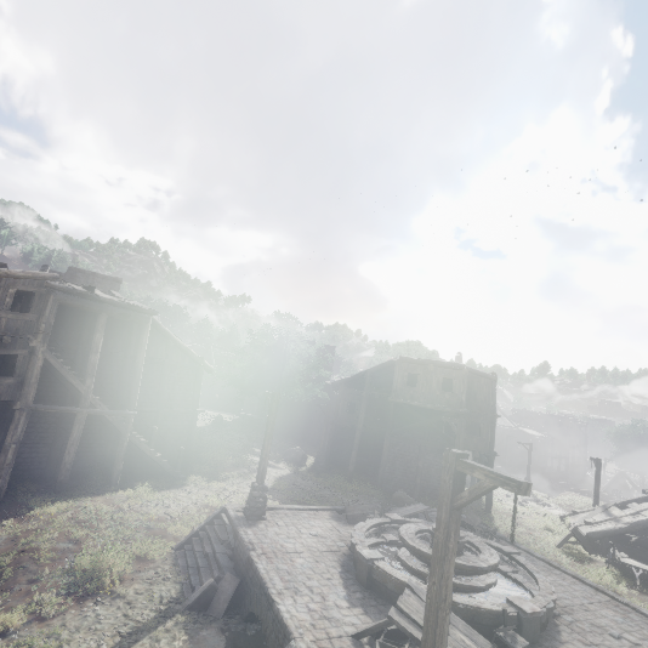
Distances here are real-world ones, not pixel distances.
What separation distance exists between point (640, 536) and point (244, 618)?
85.3 ft

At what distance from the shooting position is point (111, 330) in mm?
21778

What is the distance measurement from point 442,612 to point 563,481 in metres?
67.6

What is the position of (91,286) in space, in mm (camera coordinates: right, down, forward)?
(-10852, -1675, 18221)

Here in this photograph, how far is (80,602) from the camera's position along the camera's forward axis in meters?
10.7

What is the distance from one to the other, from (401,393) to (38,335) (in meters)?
20.9

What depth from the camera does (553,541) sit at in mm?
22447

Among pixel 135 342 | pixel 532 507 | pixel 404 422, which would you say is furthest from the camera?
pixel 532 507

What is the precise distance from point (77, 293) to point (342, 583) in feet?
54.9

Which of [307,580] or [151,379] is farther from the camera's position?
[151,379]

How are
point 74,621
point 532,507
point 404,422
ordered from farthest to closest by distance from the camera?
point 532,507 > point 404,422 > point 74,621

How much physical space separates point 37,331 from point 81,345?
3.17 meters

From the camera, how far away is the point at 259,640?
10444mm

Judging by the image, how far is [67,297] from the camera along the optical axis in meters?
18.2

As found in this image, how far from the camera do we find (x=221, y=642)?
33.2ft

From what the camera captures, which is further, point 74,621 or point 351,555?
point 351,555

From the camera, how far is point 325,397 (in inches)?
1503

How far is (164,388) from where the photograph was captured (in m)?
24.0

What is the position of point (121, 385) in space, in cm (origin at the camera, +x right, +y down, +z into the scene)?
(-1150, 355, 2216)

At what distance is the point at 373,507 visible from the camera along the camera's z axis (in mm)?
16797

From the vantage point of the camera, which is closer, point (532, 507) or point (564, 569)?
point (564, 569)

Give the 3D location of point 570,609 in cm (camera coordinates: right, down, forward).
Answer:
(755, 877, 1177)

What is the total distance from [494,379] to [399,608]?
71.8ft
